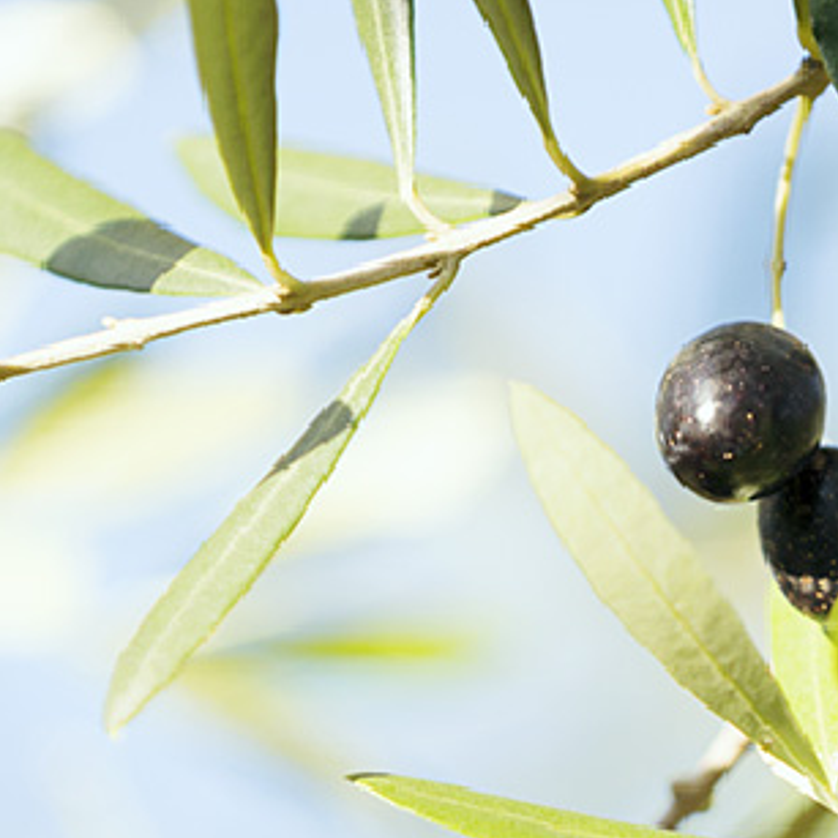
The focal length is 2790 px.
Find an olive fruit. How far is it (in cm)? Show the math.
Position in the image: (738, 410)
Edge pixels: (691, 489), (787, 331)
Apparent size = √((787 − 691)² + (489 − 331)²) = 185 px
Real size ≈ 1.8 cm
Distance from the camera = focal length × real size ÷ apparent size = 2790 × 1.8 ÷ 185 = 27.1 cm
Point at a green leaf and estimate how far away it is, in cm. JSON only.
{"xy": [604, 836], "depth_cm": 22.7}
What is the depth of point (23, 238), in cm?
25.5
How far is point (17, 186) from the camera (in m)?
0.260
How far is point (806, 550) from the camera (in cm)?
25.8
